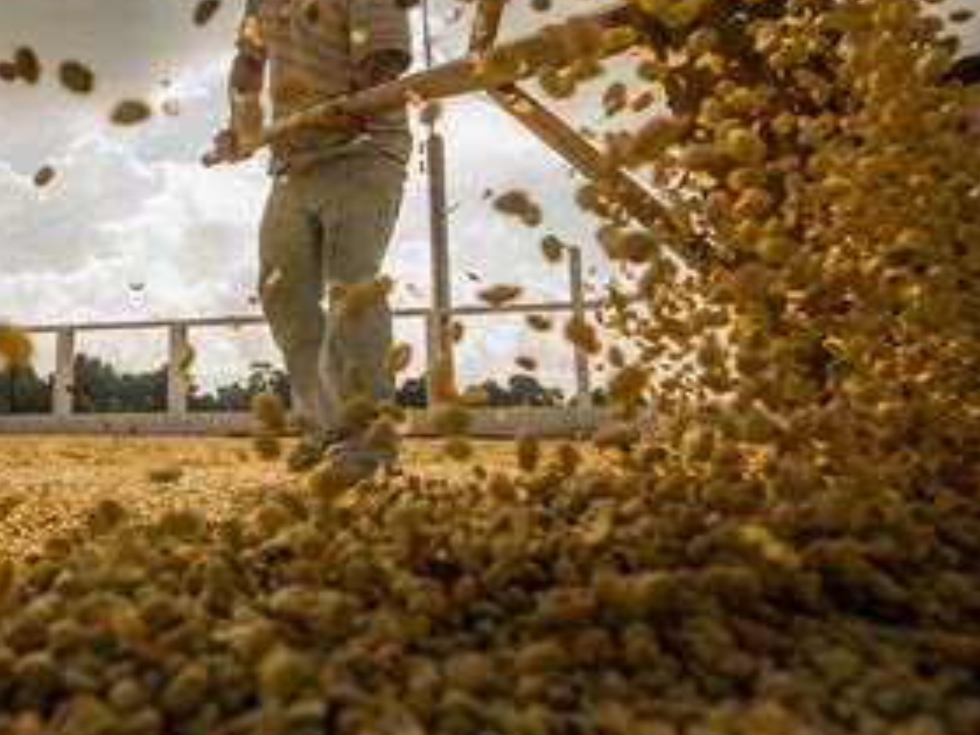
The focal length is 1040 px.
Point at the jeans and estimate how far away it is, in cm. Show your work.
Location: (323, 260)
Edge pixels: (330, 159), (337, 456)
Size in pixels = sqrt((337 - 330)^2 + (456 - 159)^2) = 297 px
True size ≈ 76.7 cm
Depth = focal length * true size / size in pixels = 1040 * 76.7 / 297 = 268.6 cm
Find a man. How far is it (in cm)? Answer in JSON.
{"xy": [334, 162], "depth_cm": 268.9}
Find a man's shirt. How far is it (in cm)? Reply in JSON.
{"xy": [327, 43], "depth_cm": 281.4}
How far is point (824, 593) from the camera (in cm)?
136.1
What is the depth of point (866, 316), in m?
1.67
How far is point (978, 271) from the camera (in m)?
1.71
